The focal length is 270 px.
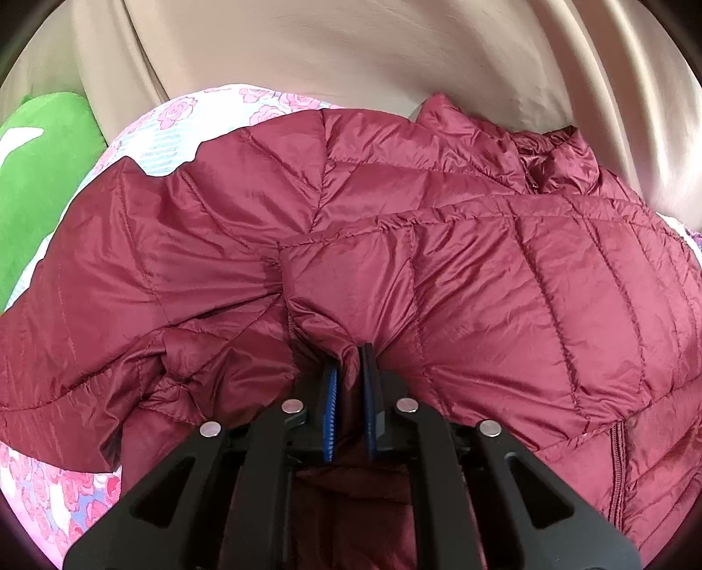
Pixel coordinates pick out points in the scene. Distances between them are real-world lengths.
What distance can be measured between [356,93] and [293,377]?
0.255 metres

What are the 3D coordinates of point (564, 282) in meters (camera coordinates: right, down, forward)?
(0.129, -0.003, 0.126)

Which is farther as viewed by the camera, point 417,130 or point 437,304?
point 417,130

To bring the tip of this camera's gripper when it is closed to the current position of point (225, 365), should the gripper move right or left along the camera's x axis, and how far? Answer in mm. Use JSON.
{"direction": "left", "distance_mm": 53}

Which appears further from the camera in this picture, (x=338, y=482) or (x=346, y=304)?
(x=346, y=304)

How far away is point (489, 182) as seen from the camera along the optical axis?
161 millimetres

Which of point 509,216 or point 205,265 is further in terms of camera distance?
point 509,216

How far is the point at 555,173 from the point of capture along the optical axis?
164 mm

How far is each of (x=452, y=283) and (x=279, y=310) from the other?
0.275ft

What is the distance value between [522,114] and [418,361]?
0.286m

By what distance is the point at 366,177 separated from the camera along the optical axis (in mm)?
146

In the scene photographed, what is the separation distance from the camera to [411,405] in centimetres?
7.5

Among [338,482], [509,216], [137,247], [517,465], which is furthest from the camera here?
[509,216]

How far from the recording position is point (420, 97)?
0.706 ft

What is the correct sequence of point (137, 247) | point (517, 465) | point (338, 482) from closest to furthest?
point (517, 465), point (338, 482), point (137, 247)

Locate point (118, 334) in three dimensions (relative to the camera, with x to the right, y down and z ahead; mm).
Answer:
(-107, 22, 90)

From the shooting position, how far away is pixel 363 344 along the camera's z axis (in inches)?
4.41

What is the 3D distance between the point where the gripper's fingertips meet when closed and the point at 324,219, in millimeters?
71

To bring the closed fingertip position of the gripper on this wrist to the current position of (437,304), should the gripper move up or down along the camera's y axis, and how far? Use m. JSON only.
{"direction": "up", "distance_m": 0.027}

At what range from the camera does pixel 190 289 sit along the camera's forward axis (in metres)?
0.113

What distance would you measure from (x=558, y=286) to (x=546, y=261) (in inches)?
0.65

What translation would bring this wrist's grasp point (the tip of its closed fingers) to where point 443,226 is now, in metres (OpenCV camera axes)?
(0.051, -0.068, 0.008)

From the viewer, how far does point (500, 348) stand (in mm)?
111

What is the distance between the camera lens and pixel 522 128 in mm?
220

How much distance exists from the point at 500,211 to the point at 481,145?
7.0cm

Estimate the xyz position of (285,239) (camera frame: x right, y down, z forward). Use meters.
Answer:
(-0.032, -0.024, 0.129)

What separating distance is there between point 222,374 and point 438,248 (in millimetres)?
120
